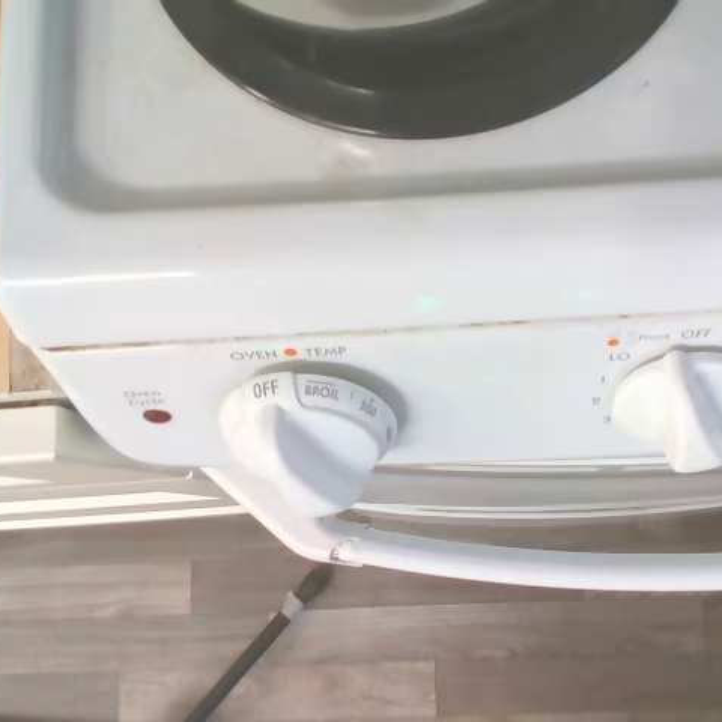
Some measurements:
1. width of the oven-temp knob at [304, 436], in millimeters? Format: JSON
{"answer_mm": 54}
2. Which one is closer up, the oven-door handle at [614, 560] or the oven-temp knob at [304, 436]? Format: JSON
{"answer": "oven-temp knob"}
